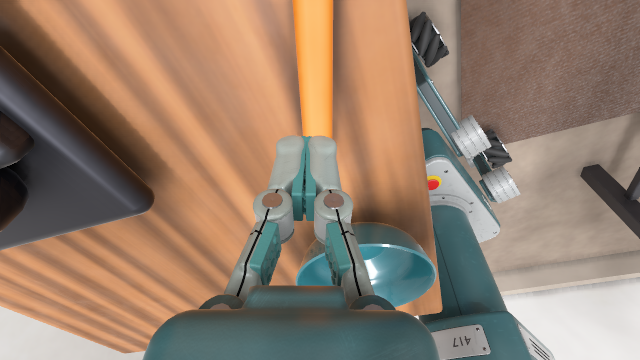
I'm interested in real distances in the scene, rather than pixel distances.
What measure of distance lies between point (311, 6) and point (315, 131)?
0.256ft

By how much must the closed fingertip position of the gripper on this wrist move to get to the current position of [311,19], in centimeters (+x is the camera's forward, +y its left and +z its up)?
(3.6, -0.1, 8.0)

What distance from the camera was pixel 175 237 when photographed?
324mm

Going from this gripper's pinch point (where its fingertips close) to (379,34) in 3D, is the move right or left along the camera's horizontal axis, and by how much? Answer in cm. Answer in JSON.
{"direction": "right", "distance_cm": 4.2}

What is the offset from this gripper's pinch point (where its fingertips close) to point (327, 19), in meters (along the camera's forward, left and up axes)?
(0.038, -0.010, 0.081)

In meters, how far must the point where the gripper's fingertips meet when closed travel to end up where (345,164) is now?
0.134

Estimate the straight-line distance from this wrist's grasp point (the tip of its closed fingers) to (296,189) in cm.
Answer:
2.2

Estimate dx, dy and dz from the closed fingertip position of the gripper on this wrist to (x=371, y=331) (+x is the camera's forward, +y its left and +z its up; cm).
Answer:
(-6.5, -1.5, -3.4)

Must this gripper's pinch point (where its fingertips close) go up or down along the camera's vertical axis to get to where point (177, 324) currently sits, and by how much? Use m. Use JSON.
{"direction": "down", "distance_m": 0.033}

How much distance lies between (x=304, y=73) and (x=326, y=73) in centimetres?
1.3

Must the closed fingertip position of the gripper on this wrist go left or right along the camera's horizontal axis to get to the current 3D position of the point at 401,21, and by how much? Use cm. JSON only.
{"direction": "right", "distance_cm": 5.4}

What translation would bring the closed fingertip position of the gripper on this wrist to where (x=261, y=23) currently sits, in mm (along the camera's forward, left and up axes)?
(54, 29, 88)

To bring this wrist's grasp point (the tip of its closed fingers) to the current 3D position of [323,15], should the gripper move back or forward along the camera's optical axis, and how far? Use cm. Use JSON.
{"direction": "forward", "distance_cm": 3.6}

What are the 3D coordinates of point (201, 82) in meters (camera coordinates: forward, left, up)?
(0.199, 0.081, 0.067)

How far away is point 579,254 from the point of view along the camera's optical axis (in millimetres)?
1753

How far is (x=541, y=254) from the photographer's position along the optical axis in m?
1.751

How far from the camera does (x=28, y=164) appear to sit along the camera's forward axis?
0.621 ft

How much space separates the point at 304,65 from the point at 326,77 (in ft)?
0.050

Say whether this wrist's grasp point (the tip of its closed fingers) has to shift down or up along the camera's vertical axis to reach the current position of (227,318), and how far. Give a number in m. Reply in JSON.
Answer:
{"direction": "down", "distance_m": 0.033}

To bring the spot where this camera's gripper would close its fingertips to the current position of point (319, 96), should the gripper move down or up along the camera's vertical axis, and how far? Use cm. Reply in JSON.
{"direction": "up", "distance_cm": 4.8}
